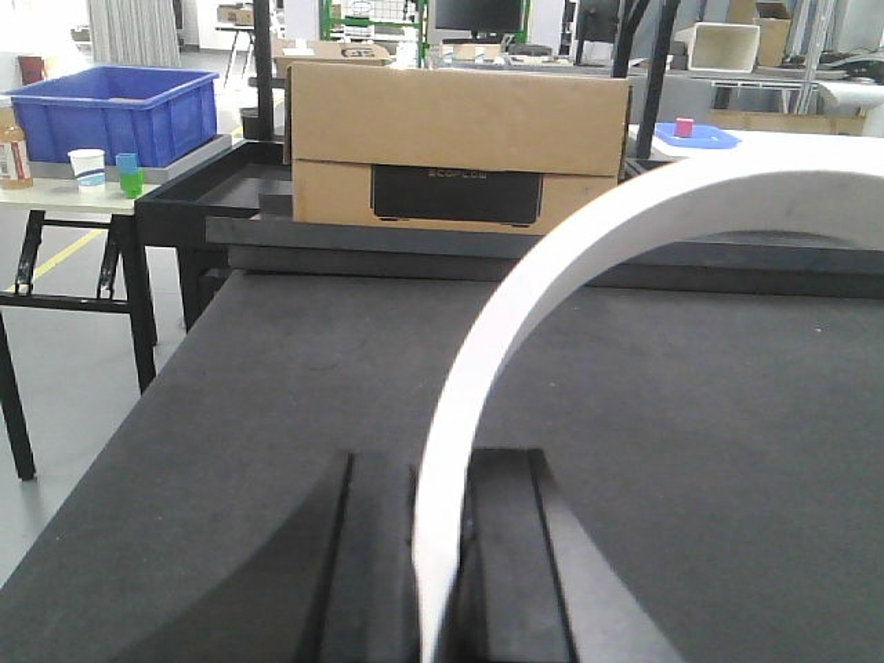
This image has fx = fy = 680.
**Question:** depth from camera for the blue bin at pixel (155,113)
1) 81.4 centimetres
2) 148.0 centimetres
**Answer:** 2)

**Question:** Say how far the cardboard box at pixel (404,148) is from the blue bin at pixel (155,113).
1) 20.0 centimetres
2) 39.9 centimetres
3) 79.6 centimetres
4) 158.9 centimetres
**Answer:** 3)

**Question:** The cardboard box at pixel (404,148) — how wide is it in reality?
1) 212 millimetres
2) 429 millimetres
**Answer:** 1)

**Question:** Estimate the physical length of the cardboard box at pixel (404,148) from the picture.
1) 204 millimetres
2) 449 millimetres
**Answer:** 2)

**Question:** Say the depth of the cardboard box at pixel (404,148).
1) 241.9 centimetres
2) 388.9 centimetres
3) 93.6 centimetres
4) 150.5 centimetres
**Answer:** 3)

